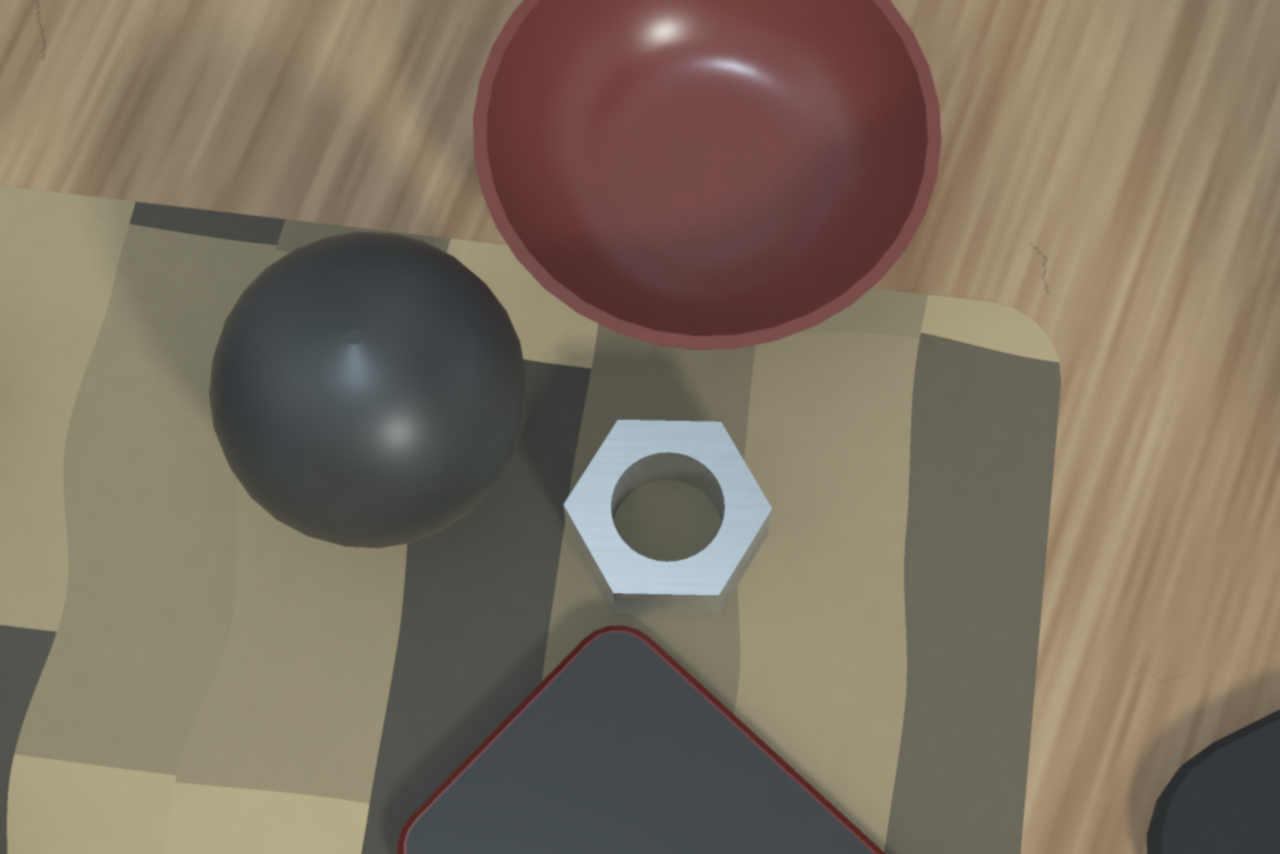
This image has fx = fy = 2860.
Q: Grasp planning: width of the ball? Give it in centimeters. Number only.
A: 6.5
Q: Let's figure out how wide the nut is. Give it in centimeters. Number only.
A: 4.3
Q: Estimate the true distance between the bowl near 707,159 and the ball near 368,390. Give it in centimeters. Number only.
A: 12.0
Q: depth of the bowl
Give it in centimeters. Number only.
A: 65.2
